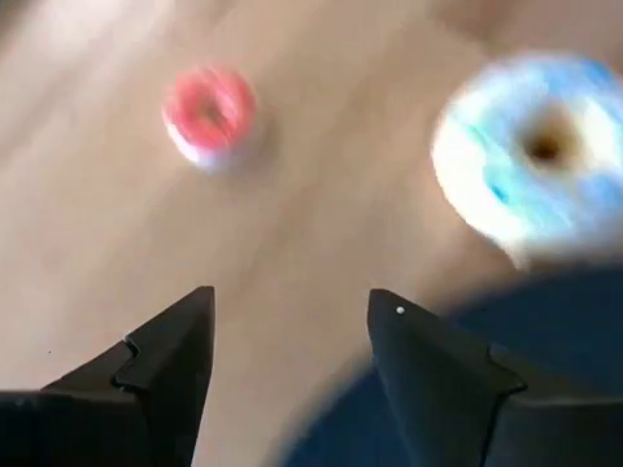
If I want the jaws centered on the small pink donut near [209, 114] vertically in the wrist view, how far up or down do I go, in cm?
4.1 cm up
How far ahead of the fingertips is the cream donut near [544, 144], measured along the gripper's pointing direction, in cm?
8.3 cm
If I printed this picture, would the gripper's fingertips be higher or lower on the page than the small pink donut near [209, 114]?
lower
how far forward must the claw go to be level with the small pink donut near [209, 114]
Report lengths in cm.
12.3 cm
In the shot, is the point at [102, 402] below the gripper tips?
yes
